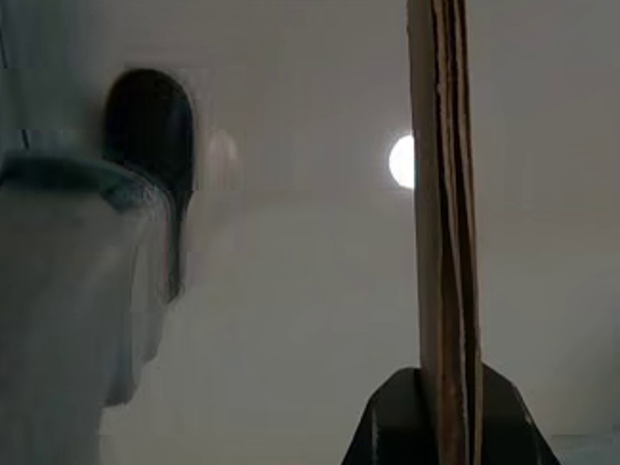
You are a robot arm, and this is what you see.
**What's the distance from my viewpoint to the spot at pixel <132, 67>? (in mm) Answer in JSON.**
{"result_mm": 620}

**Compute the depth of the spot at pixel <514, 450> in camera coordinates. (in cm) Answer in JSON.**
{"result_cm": 7.5}

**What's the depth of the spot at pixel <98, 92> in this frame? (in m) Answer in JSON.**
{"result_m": 0.629}

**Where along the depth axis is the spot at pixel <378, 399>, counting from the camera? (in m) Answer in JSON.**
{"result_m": 0.087}

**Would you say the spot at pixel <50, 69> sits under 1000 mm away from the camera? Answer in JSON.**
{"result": true}

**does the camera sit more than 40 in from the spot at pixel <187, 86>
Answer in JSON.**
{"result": false}

